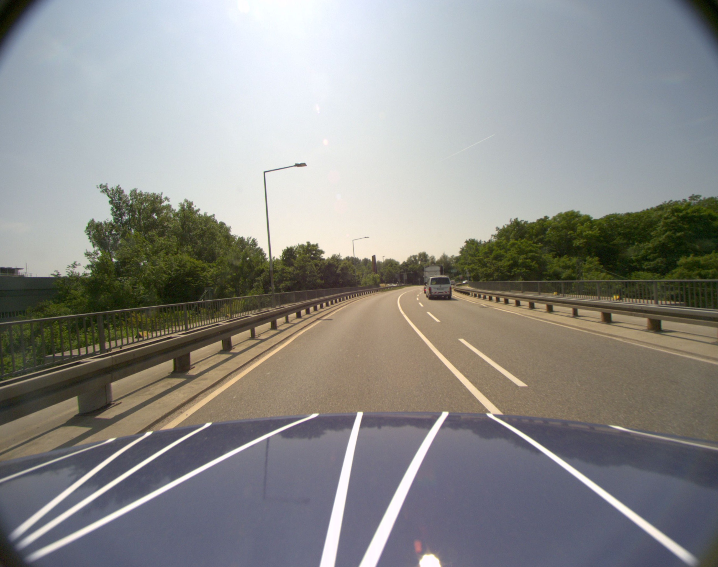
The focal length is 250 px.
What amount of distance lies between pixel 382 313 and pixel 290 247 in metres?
29.8

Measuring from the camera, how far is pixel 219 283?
47.9 metres

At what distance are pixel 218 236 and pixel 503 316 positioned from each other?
7225cm

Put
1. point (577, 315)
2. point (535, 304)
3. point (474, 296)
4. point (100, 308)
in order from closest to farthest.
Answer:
point (577, 315) < point (535, 304) < point (474, 296) < point (100, 308)

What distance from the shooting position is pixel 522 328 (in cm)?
840

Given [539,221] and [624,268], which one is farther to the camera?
[539,221]

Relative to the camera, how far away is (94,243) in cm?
5301

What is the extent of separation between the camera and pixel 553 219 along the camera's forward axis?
63217mm

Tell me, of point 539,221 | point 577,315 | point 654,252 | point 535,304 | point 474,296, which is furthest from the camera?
point 539,221

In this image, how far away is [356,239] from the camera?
39.7 metres

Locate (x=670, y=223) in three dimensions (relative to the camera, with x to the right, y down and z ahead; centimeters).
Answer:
(5990, -1222, 4871)

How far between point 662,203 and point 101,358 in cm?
9782

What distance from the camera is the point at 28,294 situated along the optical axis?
67.2 metres

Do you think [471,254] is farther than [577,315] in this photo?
Yes

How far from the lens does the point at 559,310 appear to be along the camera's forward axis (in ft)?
29.7

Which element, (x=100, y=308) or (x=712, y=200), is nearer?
(x=100, y=308)

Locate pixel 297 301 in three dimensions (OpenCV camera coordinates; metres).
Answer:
(-4.59, 1.12, 18.27)

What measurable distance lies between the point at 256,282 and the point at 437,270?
30174mm

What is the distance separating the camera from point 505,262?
161ft

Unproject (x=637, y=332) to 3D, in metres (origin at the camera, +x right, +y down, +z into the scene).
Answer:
(7.30, 1.20, 6.63)

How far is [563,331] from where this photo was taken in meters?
7.64

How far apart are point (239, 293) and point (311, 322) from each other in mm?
41824

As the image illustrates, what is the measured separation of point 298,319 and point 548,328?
9211mm
